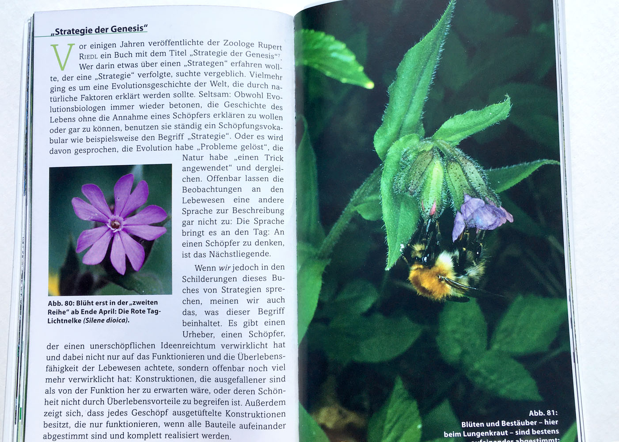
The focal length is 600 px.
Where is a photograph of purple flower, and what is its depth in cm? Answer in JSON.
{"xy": [110, 230], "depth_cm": 25.5}
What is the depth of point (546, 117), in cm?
25.0
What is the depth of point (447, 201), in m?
0.249
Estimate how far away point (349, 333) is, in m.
0.249
